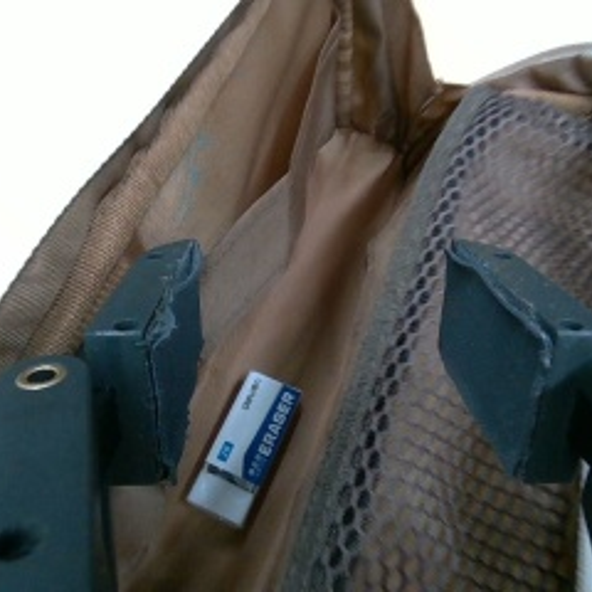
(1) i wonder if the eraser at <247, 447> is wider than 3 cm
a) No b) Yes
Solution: a
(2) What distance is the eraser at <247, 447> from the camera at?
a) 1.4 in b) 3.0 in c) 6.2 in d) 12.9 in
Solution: c
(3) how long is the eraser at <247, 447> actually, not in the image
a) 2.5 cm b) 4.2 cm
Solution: b
